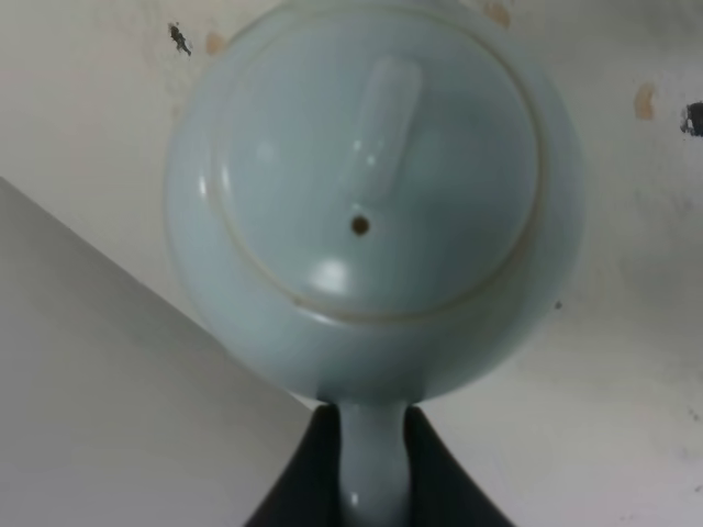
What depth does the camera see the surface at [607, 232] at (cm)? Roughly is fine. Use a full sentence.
Relative to the camera, the surface at [607, 232] sits at a depth of 21 centimetres.

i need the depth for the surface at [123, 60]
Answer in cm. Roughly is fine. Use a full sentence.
In this image, the depth of the surface at [123, 60] is roughly 29 centimetres.

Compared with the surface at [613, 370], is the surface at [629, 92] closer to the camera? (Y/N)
Y

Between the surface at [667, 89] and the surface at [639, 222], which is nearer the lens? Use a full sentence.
The surface at [639, 222] and the surface at [667, 89] differ in depth, and the closer of them is the surface at [667, 89].

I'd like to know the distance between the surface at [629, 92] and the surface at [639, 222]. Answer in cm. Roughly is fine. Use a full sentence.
As the crow flies, the surface at [629, 92] to the surface at [639, 222] is 4 centimetres.

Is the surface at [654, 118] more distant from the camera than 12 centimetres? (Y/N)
Y

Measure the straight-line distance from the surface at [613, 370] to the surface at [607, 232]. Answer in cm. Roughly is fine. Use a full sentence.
The straight-line distance between the surface at [613, 370] and the surface at [607, 232] is 7 centimetres.

